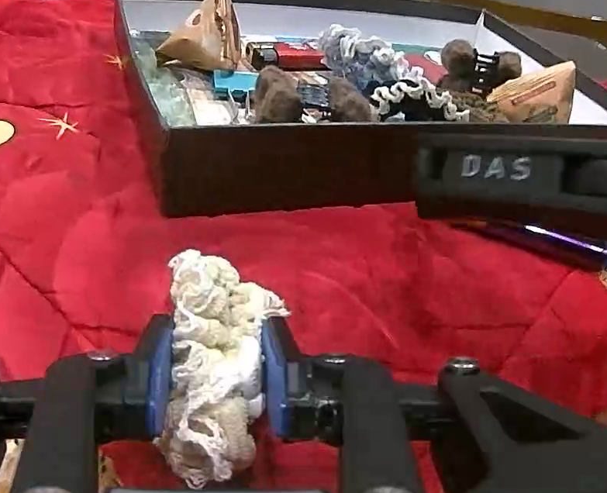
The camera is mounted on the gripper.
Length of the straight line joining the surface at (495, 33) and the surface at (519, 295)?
roughly 31.2 centimeters
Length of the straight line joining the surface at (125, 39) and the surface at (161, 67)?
roughly 4.6 centimeters
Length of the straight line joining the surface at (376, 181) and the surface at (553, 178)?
roughly 12.2 centimeters
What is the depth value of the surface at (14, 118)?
roughly 26.1 centimeters
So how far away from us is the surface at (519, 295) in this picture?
roughly 22.8 centimeters
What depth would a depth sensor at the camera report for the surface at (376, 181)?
roughly 25.1 centimeters
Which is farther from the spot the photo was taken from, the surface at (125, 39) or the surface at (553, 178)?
the surface at (125, 39)
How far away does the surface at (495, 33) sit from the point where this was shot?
roughly 45.5 centimeters
